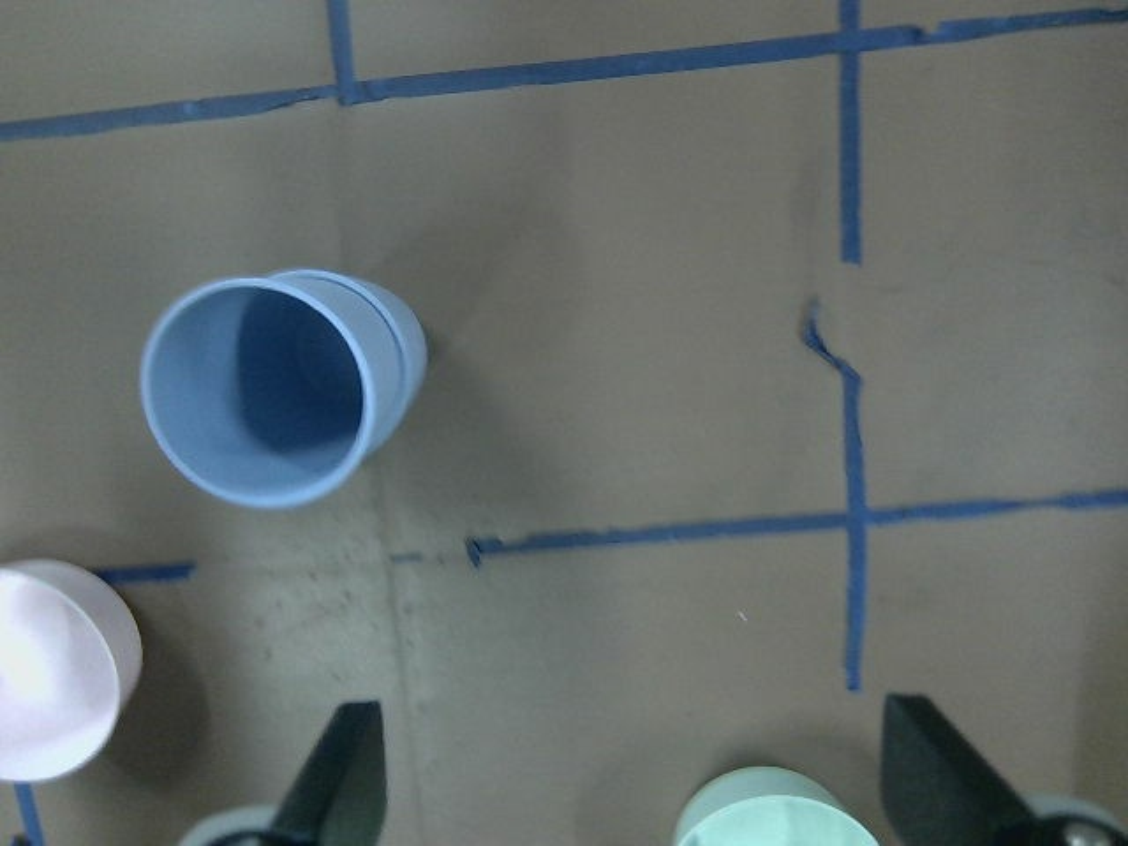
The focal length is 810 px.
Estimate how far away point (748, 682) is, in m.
0.450
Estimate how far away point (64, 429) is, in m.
0.432
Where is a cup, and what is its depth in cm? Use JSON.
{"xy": [67, 630], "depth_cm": 45.0}
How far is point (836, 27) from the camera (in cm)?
38.3
